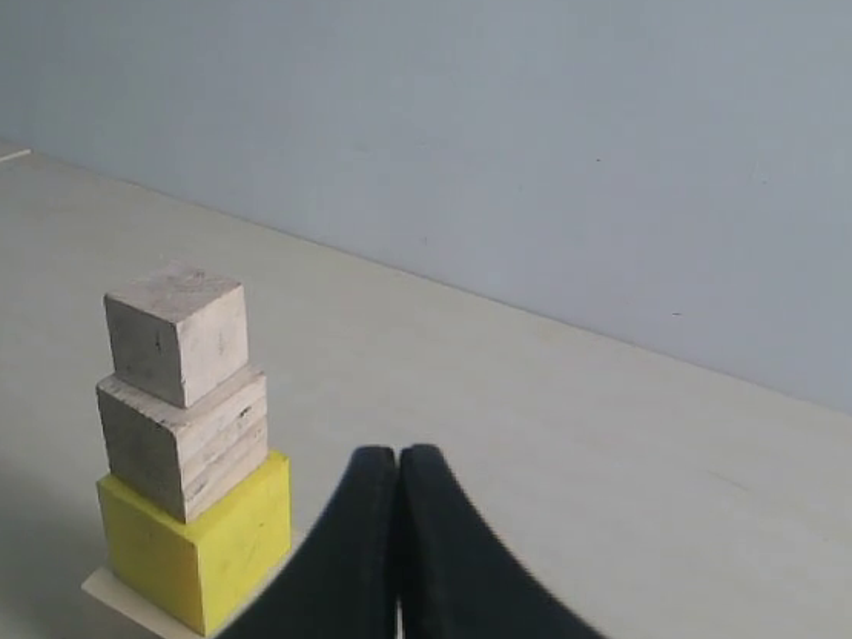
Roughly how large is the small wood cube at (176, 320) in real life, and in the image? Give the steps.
Actual span ~ 5.8 cm
Endpoints: (168, 267), (190, 405)
Span in pixels = sqrt((190 - 168)**2 + (405 - 267)**2) = 140 px
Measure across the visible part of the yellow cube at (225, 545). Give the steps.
Actual span ~ 8.2 cm
Endpoints: (109, 562), (290, 536)
Span in pixels = sqrt((290 - 109)**2 + (562 - 536)**2) = 183 px
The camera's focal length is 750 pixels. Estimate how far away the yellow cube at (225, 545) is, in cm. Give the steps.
Depth = focal length * actual span / span in pixels = 750 * 8.2 / 183 = 33.6 cm
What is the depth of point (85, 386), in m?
0.594
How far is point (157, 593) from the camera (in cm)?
34.1
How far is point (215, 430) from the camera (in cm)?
30.6
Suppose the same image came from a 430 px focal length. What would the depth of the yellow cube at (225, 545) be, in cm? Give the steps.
Depth = focal length * actual span / span in pixels = 430 * 8.2 / 183 = 19.3 cm
